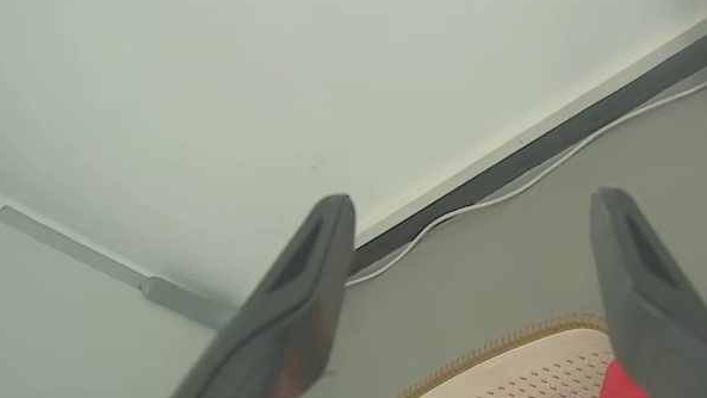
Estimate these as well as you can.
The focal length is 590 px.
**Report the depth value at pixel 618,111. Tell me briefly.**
The distance from the camera to pixel 618,111 is 773 mm.

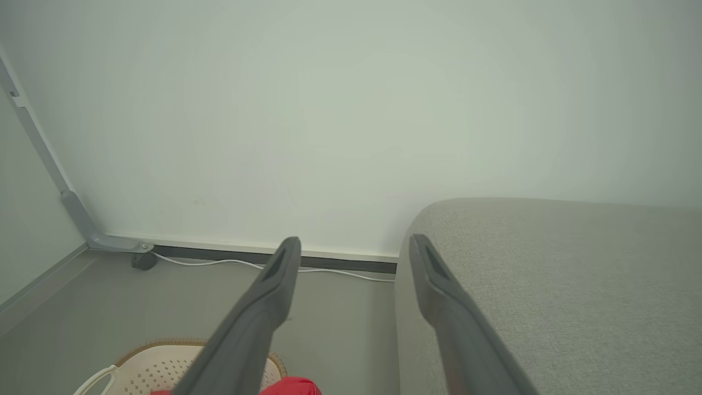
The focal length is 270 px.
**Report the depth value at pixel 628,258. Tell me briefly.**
The distance from the camera to pixel 628,258 is 331 mm.

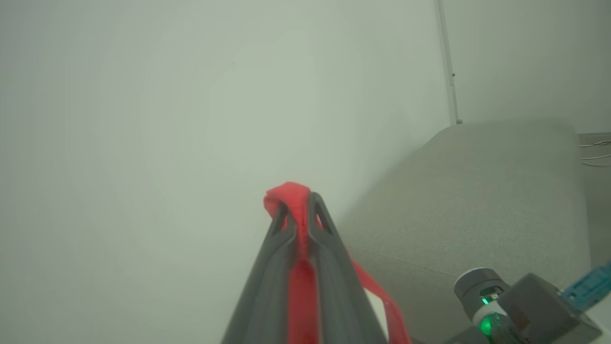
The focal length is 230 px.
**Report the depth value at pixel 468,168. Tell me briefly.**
The distance from the camera to pixel 468,168 is 784 mm.

